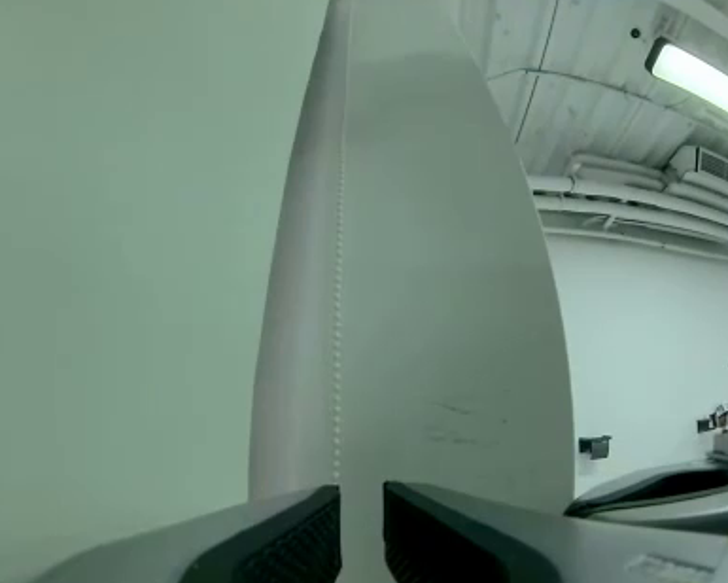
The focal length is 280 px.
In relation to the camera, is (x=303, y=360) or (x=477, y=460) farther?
(x=303, y=360)

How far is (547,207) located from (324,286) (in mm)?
1892

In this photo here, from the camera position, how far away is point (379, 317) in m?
0.184

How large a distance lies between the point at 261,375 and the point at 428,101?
299mm

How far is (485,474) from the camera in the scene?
13.5 centimetres

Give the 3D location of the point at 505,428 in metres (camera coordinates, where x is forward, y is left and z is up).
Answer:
(0.145, -0.085, -0.077)

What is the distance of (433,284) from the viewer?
188 mm

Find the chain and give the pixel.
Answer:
(337, 343)

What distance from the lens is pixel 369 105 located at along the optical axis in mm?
280

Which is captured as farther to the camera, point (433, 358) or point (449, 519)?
point (433, 358)

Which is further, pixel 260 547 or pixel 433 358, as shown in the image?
pixel 433 358

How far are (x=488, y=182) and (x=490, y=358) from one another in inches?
5.55

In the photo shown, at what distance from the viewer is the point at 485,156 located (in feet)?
0.761

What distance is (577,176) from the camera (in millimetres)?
1484

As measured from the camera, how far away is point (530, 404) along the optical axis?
0.148 m

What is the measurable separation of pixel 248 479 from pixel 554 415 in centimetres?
19.9

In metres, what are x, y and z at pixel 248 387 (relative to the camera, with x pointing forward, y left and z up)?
(0.176, 0.078, -0.063)

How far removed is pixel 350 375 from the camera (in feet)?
0.560
